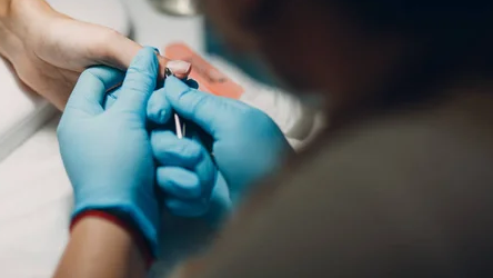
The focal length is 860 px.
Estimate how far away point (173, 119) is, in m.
0.73
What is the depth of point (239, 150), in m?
0.70
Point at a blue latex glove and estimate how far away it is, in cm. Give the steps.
Position in the image: (113, 144)
Edges: (107, 68), (153, 252)
Size in the image = √((153 - 107)² + (252 - 68)²) = 190 px
Physical size ≈ 15.5 cm
Depth = focal length · physical size / size in the image = 860 · 15.5 / 190 = 70.2 cm
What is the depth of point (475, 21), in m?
0.47
